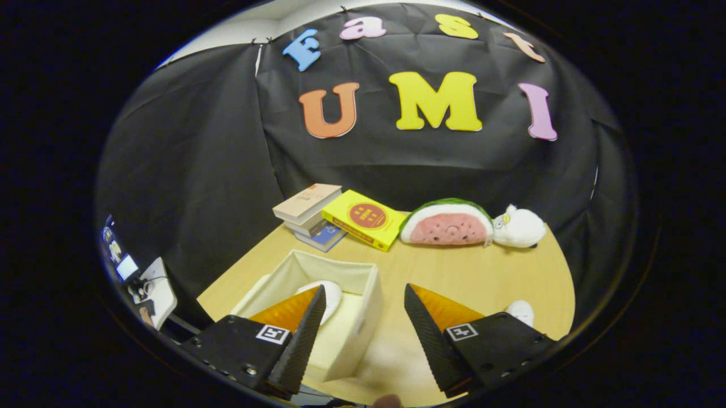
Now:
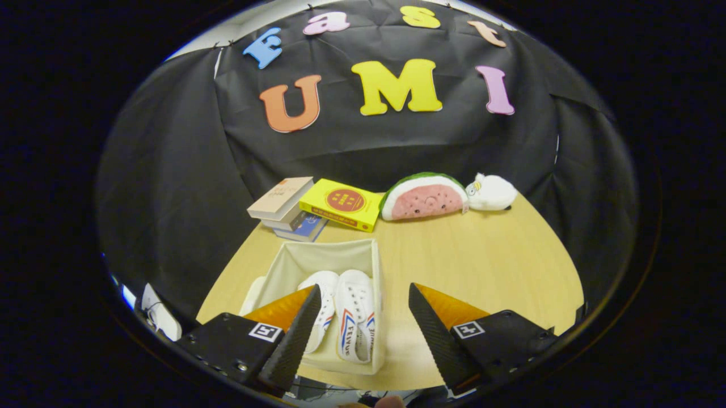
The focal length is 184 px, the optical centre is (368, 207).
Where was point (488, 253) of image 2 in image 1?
[496, 293]
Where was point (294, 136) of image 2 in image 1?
[329, 143]
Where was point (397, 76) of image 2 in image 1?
[436, 89]
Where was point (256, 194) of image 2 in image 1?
[287, 194]
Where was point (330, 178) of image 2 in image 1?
[358, 190]
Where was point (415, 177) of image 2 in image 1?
[441, 202]
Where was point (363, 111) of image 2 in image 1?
[399, 124]
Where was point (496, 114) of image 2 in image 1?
[537, 139]
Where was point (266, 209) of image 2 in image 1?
[290, 212]
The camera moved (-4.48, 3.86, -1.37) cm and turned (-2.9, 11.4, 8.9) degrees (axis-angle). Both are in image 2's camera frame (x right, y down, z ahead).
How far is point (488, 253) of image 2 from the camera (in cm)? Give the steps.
Match in image 1: (496, 293)
Lens distortion: too large to triangulate
Depth by eye ~ 40.5 cm
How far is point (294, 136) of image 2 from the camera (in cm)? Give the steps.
Match in image 1: (329, 143)
Lens distortion: too large to triangulate
Depth by eye ~ 76.5 cm
